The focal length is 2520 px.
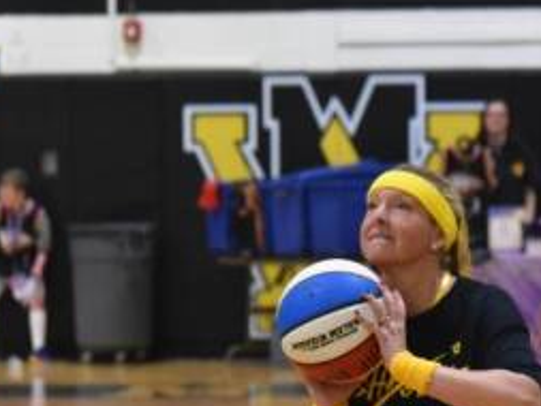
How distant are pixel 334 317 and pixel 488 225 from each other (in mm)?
15945

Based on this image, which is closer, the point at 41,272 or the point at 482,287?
the point at 482,287

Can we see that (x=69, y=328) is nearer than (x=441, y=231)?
No

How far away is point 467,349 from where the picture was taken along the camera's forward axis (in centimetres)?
622

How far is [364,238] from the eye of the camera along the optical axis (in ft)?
20.7

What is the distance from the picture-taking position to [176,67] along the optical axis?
25.1 meters

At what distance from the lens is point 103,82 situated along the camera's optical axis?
993 inches

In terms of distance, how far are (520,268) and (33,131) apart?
609 centimetres

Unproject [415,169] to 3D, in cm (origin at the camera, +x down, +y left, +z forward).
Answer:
(-8, -37, 643)

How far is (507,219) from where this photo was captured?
2150 centimetres

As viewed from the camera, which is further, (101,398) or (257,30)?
(257,30)

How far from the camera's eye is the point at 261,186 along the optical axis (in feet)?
77.1

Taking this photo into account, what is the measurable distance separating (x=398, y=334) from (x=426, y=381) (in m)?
0.16

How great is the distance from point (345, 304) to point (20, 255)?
62.4ft

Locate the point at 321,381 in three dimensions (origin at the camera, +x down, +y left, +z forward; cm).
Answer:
(43, -12, 613)

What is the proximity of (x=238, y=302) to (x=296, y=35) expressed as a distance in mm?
2719

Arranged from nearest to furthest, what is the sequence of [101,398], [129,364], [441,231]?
[441,231]
[101,398]
[129,364]

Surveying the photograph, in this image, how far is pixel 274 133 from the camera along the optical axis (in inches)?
983

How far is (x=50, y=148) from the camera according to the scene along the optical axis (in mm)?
25350

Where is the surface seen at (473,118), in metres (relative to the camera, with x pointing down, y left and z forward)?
(-0.82, -1.98, 24.69)

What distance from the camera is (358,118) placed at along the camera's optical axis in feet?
81.6

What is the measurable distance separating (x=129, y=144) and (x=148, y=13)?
1.32 m

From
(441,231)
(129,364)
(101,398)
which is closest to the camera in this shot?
(441,231)
